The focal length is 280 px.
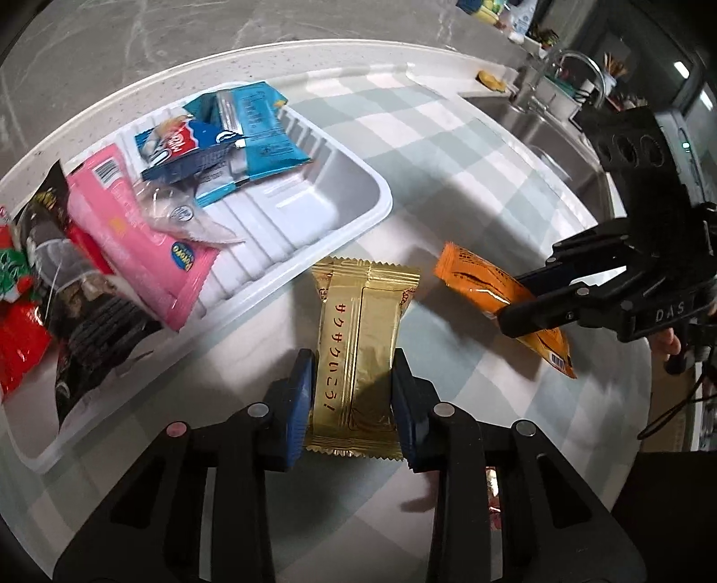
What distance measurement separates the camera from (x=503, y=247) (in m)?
0.201

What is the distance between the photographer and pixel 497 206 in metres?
0.226

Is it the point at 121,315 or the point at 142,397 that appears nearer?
the point at 121,315

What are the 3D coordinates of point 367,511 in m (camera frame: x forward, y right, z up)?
(0.101, 0.008, -0.106)

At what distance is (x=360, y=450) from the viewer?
9.8cm

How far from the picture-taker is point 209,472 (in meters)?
0.094

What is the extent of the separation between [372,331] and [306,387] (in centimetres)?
3.6

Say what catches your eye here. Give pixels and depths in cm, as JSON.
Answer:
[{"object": "orange packet", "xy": [475, 278], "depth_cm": 13.3}, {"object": "gold snack packet", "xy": [361, 341], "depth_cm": 11.2}, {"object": "steel sink", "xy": [547, 135], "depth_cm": 71.1}, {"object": "white tray", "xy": [359, 220], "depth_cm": 13.7}]

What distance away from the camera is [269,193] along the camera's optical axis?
172 millimetres

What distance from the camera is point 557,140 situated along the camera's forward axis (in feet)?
2.276

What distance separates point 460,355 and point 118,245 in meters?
0.190

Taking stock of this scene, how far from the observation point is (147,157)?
0.509 ft

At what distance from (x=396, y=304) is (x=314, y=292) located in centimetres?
4.9

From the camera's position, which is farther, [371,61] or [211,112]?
[371,61]

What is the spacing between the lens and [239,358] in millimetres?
122

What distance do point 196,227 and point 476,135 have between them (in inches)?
13.31

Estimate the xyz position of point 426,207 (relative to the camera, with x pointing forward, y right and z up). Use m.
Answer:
(0.197, 0.058, 0.061)
